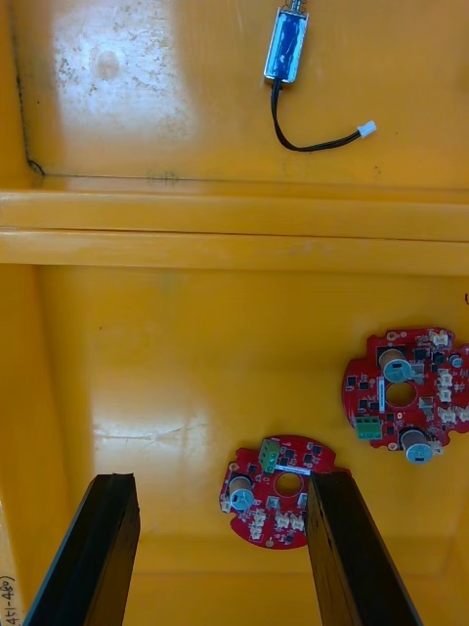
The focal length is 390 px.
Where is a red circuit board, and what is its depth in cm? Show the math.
Pixel: (285, 524)
Opposite edges: (249, 542), (298, 436)
Span in the image = sqrt((298 - 249)^2 + (542 - 436)^2) = 117 px
True span: about 8.8 cm
Depth = focal length * true span / span in the image = 390 * 8.8 / 117 = 29.3 cm
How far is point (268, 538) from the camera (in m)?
0.280
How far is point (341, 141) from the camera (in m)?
0.207
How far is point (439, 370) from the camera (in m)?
0.240
